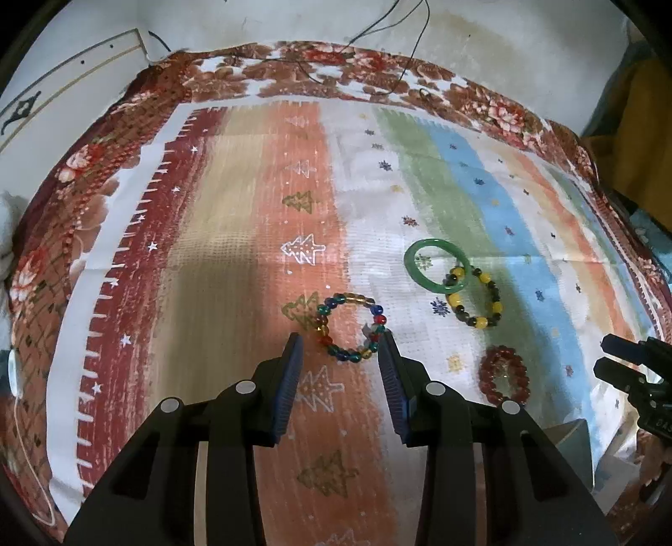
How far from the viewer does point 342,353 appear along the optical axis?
0.203m

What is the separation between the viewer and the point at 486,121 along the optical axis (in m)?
0.648

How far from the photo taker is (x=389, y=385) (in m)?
0.094

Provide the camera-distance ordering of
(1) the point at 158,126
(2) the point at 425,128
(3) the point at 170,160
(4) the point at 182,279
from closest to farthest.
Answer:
(4) the point at 182,279, (3) the point at 170,160, (1) the point at 158,126, (2) the point at 425,128

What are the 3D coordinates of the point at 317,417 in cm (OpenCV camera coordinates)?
(-1.7, 10.4, 17.1)

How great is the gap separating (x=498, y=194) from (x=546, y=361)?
1.014 feet

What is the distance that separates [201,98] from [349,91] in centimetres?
35.5

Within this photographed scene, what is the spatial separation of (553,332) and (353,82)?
72.1cm

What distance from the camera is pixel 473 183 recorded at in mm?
395

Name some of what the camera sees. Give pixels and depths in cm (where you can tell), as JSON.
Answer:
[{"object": "multicolour bead bracelet", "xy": [350, 326]}, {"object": "striped cloth", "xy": [235, 234], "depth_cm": 25.0}]

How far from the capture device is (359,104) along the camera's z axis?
1.570ft

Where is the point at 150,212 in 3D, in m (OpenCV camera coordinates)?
(-0.232, -0.079, 0.246)

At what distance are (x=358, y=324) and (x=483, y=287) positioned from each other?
0.164m

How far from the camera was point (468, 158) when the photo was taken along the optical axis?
1.474 ft

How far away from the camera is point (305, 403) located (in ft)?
0.576

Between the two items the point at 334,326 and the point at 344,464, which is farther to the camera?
the point at 334,326

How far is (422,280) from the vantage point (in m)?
0.260

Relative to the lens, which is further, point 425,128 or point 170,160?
point 425,128
